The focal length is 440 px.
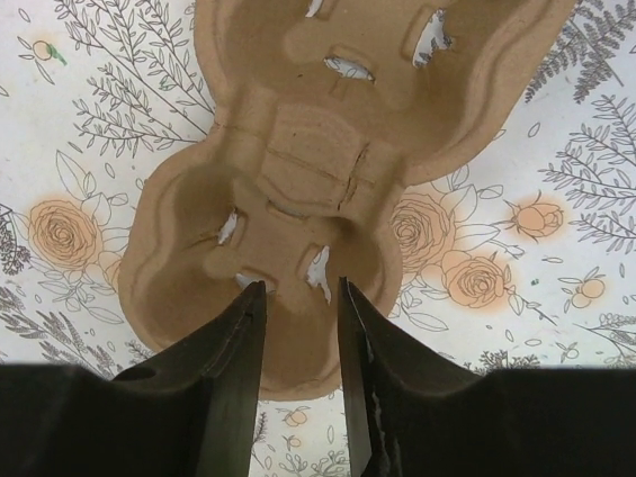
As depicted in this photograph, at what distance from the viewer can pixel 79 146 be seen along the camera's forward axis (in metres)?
0.202

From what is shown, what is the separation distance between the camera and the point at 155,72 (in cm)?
18.6

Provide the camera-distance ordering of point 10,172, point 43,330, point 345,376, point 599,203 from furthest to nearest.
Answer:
point 43,330
point 10,172
point 599,203
point 345,376

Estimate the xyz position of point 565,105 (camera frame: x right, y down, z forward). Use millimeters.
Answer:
(98, -53, 176)

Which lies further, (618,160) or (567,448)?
(618,160)

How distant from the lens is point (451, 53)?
151 mm

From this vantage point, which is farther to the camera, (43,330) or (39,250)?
(43,330)

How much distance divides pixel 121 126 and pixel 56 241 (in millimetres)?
75

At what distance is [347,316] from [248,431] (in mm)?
38

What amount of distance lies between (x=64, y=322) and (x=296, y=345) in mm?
142

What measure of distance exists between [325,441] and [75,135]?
0.213m

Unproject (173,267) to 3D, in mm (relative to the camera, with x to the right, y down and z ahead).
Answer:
(-61, 12, 185)

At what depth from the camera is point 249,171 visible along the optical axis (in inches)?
6.28

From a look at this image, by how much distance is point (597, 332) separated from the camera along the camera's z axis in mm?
214

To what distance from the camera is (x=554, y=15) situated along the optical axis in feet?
0.415

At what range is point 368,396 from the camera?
0.081m

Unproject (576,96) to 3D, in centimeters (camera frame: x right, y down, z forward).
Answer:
(10.1, -5.6, 17.4)

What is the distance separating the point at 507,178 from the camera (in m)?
0.189

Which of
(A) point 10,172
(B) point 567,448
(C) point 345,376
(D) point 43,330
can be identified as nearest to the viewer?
(B) point 567,448

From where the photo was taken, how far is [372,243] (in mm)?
164

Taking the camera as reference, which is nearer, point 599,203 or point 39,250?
point 599,203

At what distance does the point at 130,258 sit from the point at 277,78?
90 mm

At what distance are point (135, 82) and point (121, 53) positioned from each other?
0.013 metres
